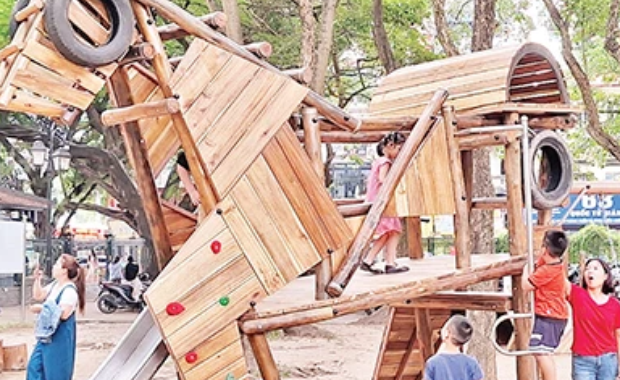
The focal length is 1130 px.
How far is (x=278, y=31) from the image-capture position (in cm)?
1991

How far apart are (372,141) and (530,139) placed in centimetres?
116

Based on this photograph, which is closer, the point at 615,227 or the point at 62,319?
the point at 62,319

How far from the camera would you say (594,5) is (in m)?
19.5

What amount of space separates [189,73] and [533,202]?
306 centimetres

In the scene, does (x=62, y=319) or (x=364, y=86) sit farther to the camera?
(x=364, y=86)

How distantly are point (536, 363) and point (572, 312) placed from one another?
502 millimetres

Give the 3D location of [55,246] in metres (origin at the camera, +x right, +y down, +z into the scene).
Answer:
(-7.08, 1.57, 31.33)

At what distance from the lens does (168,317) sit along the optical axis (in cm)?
648

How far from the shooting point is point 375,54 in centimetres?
2193

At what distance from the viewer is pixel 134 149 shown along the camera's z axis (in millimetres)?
7188

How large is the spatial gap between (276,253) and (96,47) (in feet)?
5.50

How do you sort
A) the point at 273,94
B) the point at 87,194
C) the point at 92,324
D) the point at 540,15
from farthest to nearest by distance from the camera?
1. the point at 87,194
2. the point at 540,15
3. the point at 92,324
4. the point at 273,94

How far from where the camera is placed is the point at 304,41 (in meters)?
13.1

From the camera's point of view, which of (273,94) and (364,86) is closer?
(273,94)

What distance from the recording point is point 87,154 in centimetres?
2292

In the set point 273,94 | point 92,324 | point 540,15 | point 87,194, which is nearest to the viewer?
point 273,94

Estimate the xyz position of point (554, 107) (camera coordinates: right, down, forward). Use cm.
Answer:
(180, -60, 843)

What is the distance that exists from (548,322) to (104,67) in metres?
3.68

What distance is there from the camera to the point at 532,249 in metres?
8.12

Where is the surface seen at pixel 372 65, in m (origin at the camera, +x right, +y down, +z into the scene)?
(1.23, -2.47, 22.76)

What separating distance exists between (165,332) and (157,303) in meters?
0.17

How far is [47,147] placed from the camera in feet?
76.5
